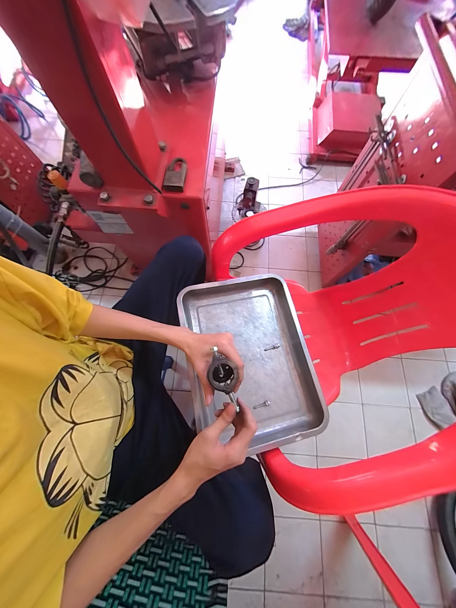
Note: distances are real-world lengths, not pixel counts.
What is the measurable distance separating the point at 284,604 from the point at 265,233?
1.209m

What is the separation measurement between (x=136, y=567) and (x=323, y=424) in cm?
59.3

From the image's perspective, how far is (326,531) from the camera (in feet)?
2.506

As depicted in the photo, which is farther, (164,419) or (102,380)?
(164,419)

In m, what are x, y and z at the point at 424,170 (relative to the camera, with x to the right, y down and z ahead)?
(0.435, -0.295, 0.455)

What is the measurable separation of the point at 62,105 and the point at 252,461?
0.773 metres

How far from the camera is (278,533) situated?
0.750 m

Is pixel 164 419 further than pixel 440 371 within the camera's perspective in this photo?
No

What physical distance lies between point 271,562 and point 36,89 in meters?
3.020

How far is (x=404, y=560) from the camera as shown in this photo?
0.762 metres

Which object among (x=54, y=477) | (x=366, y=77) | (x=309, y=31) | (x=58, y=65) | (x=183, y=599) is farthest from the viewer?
(x=309, y=31)

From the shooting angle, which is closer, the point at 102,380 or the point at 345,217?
the point at 102,380

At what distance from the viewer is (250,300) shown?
0.572m

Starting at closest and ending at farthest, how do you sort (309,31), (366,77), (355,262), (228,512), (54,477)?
(54,477)
(228,512)
(355,262)
(366,77)
(309,31)

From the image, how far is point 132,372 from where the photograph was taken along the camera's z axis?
510 millimetres

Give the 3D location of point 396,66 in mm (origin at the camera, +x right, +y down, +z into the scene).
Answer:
(654, -919, 795)

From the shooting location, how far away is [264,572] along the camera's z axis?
0.730m

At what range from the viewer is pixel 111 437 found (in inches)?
14.03

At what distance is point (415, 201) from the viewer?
352 mm

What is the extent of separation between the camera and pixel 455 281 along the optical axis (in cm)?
34.9

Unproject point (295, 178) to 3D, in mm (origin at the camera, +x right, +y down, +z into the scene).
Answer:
(419, -787, 1285)

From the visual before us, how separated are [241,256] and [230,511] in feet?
3.064

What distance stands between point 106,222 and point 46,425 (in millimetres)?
580
